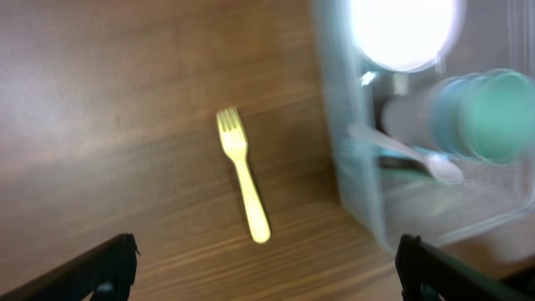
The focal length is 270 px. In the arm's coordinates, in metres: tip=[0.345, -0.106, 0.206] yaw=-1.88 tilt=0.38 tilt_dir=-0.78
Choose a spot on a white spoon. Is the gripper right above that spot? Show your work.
White spoon: at (443, 170)
Spot straight below the gripper: (232, 158)
Offset right in the image: about 0.279 m
Offset up in the image: about -0.020 m
Image right, in the arm's axes = (cos(yaw), sin(yaw)) = (cos(-1.88), sin(-1.88)) = (-0.304, -0.953)
Image up, in the arm's axes = (-sin(yaw), cos(yaw)) = (0.953, -0.304)
Move = offset right * image right + offset up * image up = 0.279 * (-0.304, -0.953) + (-0.020) * (0.953, -0.304) = (-0.104, -0.260) m
Target = tip + move = (0.345, -0.106) + (-0.104, -0.260) = (0.241, -0.366) m
Distance to move = sqrt((-0.104)^2 + (-0.260)^2) = 0.280 m
Lined up (within 0.02 m)? 0.280 >= 0.02, so no
